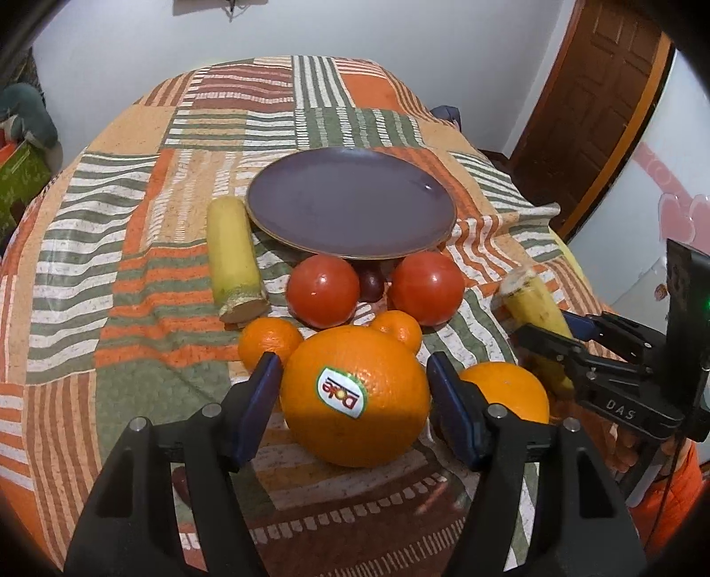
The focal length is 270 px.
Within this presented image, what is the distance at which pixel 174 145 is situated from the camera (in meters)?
0.275

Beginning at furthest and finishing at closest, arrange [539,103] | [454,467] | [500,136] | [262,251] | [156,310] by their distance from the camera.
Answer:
[500,136]
[539,103]
[262,251]
[156,310]
[454,467]

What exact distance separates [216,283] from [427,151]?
0.342 metres

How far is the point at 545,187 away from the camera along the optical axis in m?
1.565

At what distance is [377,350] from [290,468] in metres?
0.072

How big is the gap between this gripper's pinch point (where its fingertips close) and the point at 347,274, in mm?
56

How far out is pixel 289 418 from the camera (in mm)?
103

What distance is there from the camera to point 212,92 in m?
0.325

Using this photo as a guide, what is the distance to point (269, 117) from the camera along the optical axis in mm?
361

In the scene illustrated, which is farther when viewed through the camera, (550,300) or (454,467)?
(550,300)

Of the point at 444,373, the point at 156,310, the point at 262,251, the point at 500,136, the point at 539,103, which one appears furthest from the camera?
the point at 500,136

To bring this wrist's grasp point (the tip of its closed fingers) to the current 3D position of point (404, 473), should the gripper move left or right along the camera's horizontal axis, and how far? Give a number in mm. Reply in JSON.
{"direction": "right", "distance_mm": 24}

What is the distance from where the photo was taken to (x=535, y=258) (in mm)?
260

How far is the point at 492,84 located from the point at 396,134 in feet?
5.275

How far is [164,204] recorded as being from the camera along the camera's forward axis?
215 millimetres

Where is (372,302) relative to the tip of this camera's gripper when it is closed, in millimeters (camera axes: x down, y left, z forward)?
(-24, -12, 59)

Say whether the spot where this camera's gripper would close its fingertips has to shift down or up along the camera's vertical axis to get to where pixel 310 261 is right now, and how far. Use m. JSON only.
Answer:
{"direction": "up", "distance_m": 0.050}

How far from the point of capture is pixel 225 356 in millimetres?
147

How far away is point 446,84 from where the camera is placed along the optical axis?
4.031 ft

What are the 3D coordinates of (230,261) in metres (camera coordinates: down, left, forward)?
(-0.016, 0.082, 0.164)

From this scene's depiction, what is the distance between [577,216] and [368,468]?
1.341m

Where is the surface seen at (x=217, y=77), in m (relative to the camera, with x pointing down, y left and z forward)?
(-0.381, 0.254, 0.338)

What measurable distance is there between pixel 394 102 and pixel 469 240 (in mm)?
388

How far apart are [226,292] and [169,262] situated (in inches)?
3.23

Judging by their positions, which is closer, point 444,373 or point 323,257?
point 444,373

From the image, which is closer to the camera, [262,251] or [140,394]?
[140,394]

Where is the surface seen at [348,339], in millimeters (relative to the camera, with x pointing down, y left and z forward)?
(22, 3, 111)
